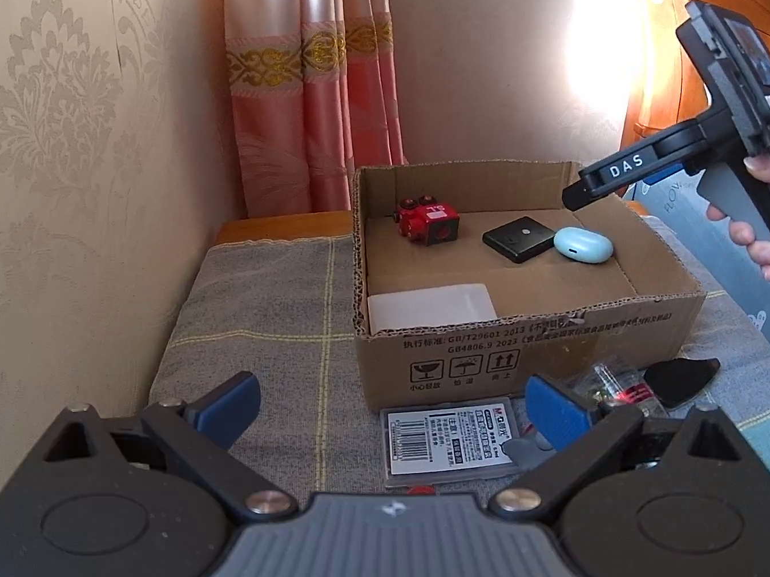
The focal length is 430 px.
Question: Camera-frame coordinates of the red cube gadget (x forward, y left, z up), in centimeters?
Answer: (39.9, -3.0, 5.2)

